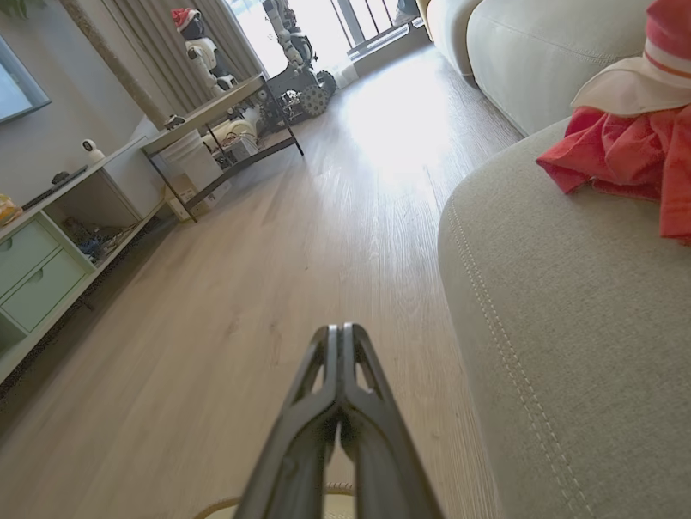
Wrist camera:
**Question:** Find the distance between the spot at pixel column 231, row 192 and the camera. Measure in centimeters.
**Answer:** 245.2

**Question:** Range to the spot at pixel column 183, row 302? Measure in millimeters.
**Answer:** 1507

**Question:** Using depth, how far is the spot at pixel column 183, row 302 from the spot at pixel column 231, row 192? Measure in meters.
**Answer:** 1.088

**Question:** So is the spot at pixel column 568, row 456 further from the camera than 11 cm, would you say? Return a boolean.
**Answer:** True

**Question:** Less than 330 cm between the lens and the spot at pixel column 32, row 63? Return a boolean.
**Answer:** True

